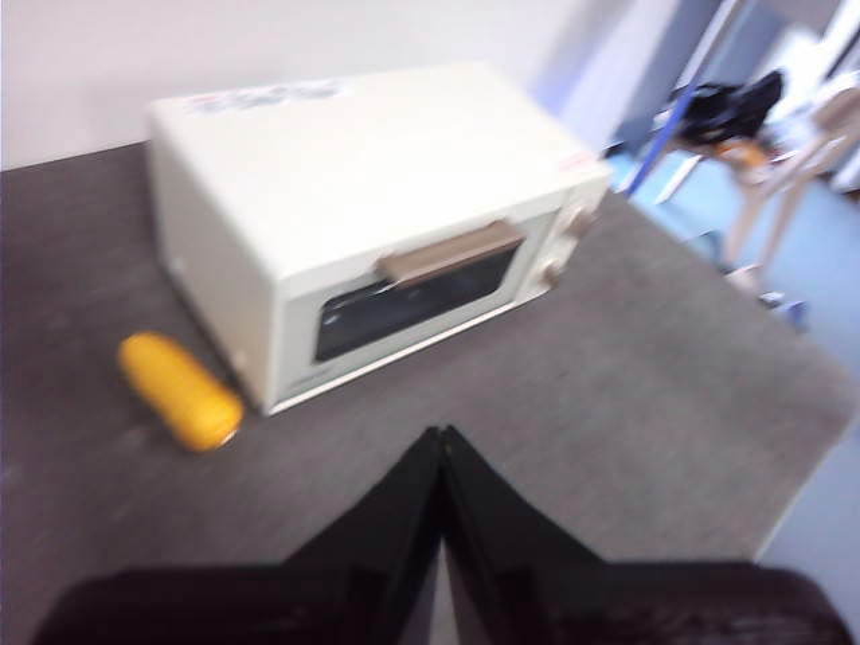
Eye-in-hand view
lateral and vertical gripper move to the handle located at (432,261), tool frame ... 0.7 cm to the left, 4.5 cm down
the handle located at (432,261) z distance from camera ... 45.4 cm
